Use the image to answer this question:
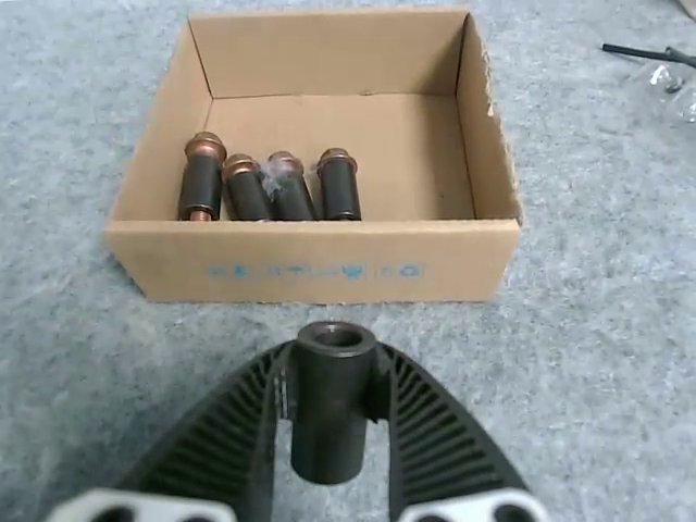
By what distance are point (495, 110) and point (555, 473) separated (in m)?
0.145

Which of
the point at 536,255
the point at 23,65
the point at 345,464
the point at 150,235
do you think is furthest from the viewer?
the point at 23,65

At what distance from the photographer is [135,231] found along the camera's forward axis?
0.571 feet

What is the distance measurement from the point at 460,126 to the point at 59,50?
277 mm

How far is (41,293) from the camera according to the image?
21.9cm

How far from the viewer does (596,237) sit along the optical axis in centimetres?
23.0

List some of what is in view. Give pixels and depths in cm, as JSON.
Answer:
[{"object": "black cylindrical sleeve", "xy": [328, 418], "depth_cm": 11.7}, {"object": "brown cardboard box", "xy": [311, 262], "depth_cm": 18.8}]

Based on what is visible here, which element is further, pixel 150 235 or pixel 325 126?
pixel 325 126

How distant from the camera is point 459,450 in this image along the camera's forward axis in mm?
89

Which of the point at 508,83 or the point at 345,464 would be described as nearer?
the point at 345,464

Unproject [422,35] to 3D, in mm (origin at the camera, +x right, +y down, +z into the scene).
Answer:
(33, -123, 267)

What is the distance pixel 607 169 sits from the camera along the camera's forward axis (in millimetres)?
256

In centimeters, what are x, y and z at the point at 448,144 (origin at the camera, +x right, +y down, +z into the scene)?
(4.8, -6.5, 26.9)

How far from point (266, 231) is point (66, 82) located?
0.233 metres

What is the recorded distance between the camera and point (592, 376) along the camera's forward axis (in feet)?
0.625

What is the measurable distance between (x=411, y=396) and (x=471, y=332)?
0.338ft

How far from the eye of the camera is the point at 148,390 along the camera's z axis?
0.629 ft

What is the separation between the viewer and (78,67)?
322mm
